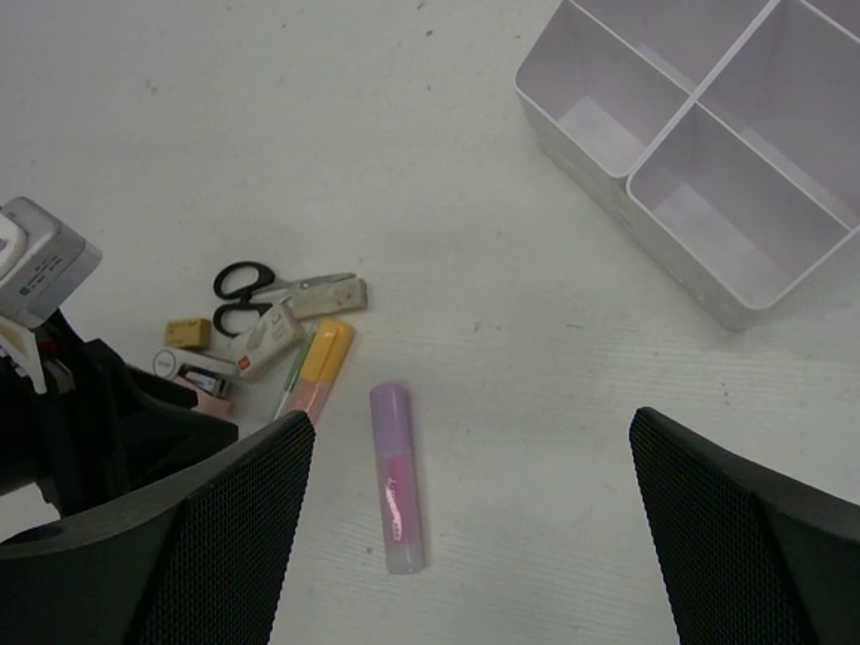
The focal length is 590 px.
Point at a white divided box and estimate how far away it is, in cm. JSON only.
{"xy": [751, 115], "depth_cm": 33.2}
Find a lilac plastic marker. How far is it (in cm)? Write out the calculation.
Pixel: (391, 404)
Endpoints: (388, 383), (406, 573)
Span in the image = sqrt((406 - 388)**2 + (573 - 383)**2) = 191 px
True span ~ 11.8 cm
Distance = focal length * true span / span in the image = 590 * 11.8 / 191 = 36.5 cm
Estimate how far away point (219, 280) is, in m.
0.447
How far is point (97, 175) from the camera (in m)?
0.514
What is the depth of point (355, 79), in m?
0.452
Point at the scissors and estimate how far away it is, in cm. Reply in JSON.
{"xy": [267, 285], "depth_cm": 43.6}
